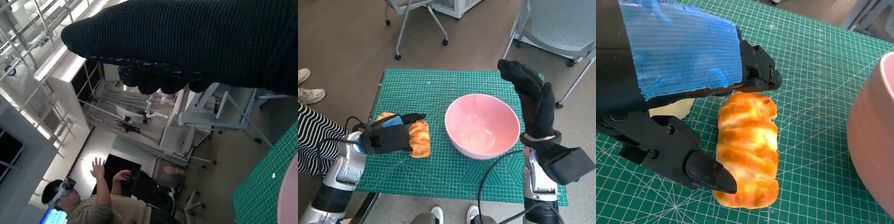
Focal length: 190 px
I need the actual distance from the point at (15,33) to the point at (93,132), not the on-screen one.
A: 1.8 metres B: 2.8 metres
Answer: B: 2.8 metres
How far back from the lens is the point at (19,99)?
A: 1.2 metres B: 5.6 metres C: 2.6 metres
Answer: C: 2.6 metres
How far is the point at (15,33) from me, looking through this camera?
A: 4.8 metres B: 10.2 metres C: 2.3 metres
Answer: C: 2.3 metres
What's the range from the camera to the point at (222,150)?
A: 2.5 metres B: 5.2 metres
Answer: A: 2.5 metres
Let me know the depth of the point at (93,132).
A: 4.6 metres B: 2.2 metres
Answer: A: 4.6 metres
